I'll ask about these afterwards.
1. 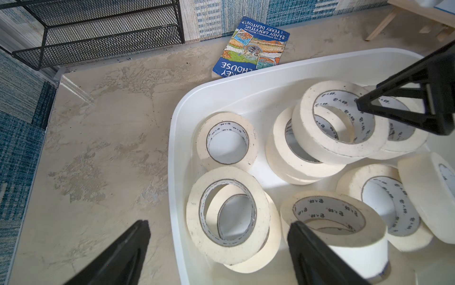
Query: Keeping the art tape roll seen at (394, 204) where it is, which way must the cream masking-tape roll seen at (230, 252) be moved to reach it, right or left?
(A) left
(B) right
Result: B
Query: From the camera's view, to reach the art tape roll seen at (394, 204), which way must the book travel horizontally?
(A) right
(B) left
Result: A
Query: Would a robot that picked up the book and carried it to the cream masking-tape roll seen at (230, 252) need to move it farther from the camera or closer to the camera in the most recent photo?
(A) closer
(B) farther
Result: A
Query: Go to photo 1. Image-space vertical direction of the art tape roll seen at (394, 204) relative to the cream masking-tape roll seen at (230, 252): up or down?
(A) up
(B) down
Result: A
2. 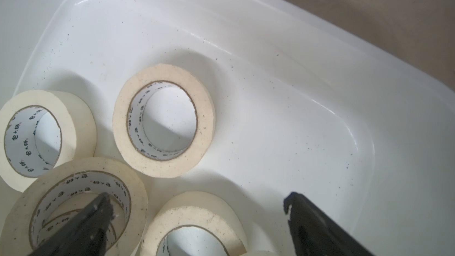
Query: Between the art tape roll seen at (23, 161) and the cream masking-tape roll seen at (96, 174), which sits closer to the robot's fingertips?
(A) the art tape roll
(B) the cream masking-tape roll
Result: B
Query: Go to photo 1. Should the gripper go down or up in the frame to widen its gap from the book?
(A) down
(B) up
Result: A
